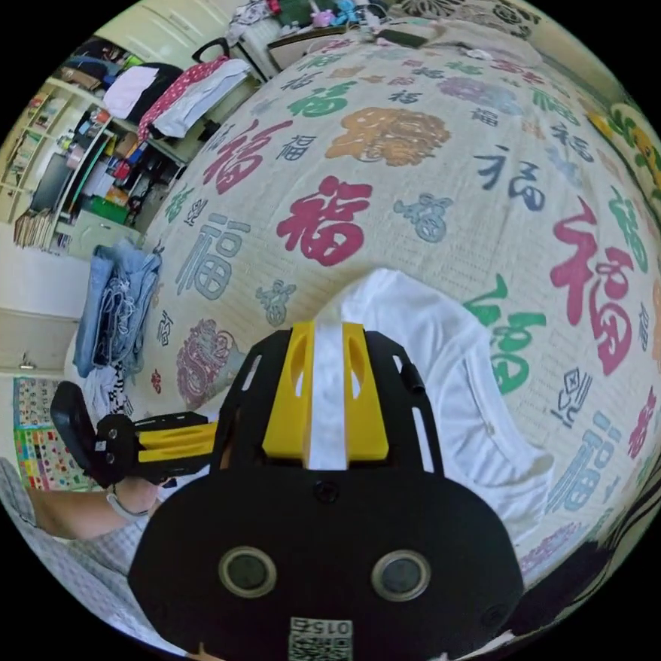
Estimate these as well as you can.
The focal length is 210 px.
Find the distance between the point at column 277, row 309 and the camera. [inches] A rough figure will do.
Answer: about 9 in
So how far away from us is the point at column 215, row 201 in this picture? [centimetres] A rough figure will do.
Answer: about 30 cm
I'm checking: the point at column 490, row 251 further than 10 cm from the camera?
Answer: yes
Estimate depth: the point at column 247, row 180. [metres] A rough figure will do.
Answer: about 0.28 m
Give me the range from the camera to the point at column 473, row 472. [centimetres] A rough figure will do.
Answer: about 15 cm
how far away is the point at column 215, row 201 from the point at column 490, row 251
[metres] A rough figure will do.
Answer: about 0.42 m
